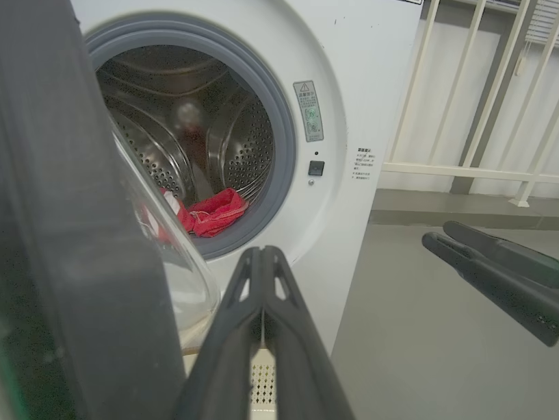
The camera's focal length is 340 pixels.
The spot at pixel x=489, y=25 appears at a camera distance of 1.442 metres.
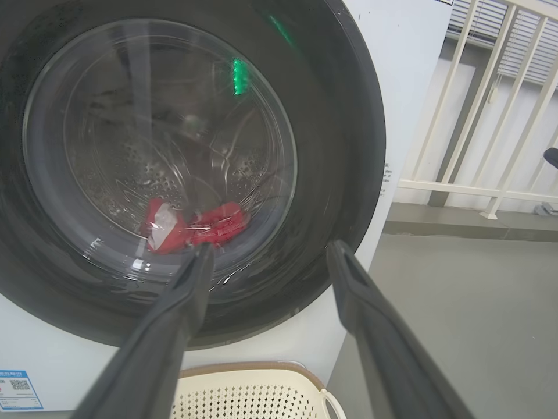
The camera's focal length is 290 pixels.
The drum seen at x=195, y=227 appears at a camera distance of 0.447 metres.
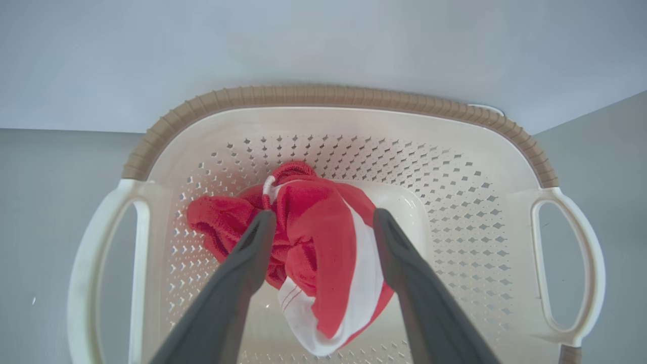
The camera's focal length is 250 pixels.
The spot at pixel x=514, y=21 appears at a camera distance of 0.138 metres.
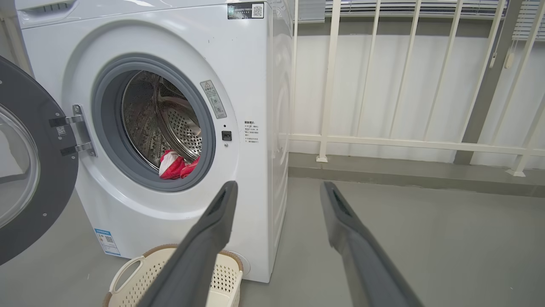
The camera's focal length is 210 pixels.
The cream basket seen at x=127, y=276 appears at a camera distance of 0.531 metres.
